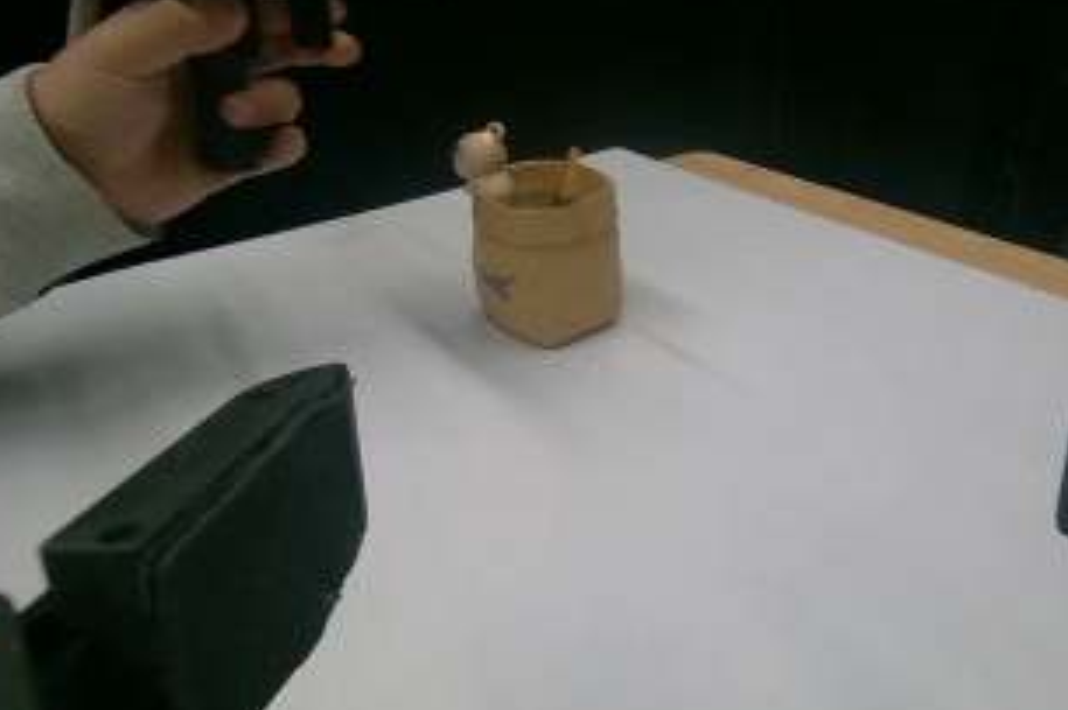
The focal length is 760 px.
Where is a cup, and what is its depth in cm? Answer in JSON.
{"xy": [548, 250], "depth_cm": 37.1}
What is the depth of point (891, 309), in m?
0.426
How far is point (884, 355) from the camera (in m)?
0.384
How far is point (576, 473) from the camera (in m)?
0.310
